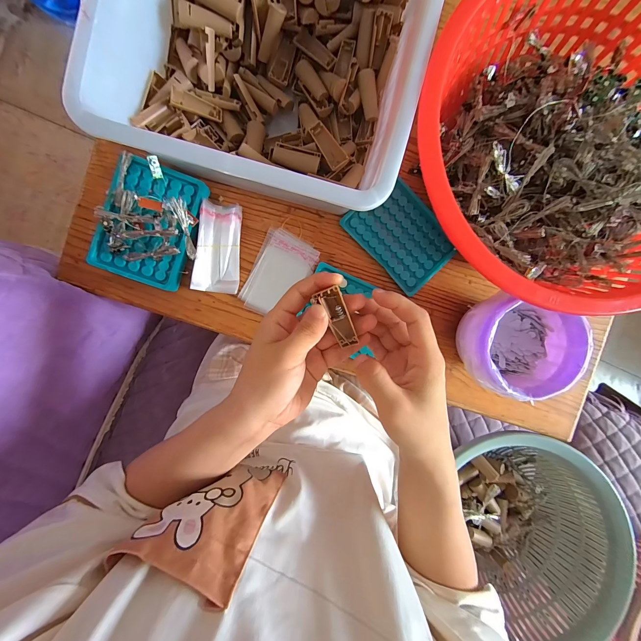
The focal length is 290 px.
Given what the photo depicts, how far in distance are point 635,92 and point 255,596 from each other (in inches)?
20.05

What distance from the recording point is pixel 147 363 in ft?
1.523

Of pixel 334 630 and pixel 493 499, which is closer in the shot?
pixel 334 630

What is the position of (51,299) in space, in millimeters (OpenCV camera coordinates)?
(-285, -23, 303)

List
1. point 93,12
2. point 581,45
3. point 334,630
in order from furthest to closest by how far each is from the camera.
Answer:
point 581,45 > point 93,12 > point 334,630

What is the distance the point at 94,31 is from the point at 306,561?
0.460 metres

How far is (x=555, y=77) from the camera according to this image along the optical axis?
0.299 meters

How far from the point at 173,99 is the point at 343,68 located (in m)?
0.187

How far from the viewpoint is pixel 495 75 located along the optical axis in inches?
12.74

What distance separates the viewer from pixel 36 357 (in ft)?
0.988

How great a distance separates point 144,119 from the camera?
0.293 metres

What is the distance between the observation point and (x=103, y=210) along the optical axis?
30.7 centimetres

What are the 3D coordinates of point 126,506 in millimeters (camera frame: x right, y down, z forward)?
(-173, 166, 255)

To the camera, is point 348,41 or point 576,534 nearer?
point 348,41

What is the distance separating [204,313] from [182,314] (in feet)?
0.090

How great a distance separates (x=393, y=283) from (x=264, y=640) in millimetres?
331

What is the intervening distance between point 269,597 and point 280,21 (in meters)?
0.503

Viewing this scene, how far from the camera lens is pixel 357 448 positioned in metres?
0.364

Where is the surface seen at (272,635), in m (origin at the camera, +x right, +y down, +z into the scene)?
(-0.029, 0.190, 0.172)

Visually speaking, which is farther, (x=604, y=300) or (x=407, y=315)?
(x=604, y=300)

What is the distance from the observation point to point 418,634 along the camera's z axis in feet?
0.635

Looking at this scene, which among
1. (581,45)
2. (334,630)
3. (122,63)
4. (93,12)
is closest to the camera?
(334,630)

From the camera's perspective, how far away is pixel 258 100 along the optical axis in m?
0.321
